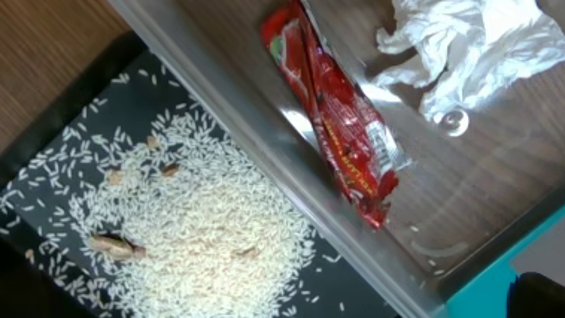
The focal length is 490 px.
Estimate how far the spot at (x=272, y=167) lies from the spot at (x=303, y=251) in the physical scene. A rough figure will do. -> Somewhere around 13 centimeters.
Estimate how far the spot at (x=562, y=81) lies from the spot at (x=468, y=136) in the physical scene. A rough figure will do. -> Somewhere around 7 centimeters.
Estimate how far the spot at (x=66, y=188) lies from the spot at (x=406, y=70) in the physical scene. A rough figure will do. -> Somewhere around 22 centimeters.
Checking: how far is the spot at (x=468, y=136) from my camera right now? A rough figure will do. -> That's 32 centimeters.
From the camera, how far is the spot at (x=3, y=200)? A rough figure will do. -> Close to 31 centimeters.
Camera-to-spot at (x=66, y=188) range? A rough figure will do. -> Roughly 31 centimeters.
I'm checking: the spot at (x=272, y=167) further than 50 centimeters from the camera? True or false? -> false
